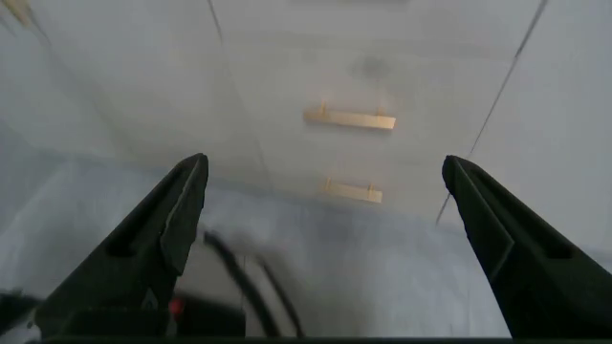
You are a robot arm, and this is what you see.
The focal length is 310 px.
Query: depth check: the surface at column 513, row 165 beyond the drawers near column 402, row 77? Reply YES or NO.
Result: YES
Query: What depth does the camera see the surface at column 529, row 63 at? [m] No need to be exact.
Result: 0.36 m
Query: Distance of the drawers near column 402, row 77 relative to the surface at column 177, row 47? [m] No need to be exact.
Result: 0.35 m
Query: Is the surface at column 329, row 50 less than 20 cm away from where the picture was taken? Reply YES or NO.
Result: NO
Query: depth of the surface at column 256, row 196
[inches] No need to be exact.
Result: 34 in
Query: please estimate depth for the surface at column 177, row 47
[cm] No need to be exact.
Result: 50 cm
